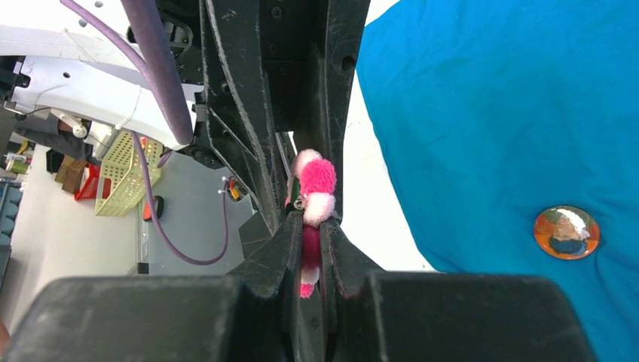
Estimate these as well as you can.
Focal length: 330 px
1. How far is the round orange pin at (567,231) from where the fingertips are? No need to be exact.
roughly 24 cm
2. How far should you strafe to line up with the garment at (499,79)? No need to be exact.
right by 19 cm
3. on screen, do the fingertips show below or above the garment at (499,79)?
below
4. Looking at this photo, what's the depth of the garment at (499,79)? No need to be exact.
roughly 34 cm
